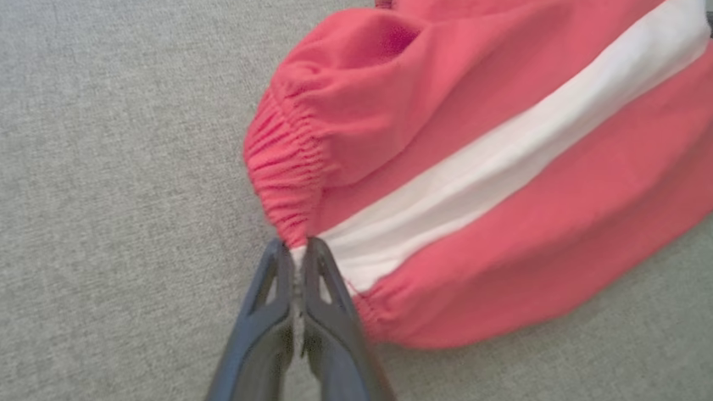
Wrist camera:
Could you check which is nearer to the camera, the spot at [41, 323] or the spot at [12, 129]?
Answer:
The spot at [41, 323]
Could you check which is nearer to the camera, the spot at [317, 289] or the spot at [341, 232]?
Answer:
The spot at [317, 289]
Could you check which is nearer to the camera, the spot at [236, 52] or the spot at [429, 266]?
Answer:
The spot at [429, 266]
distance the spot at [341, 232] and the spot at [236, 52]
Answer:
~10.4 cm
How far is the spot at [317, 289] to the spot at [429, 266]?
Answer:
~4.3 cm
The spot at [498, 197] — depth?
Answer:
~13.8 cm
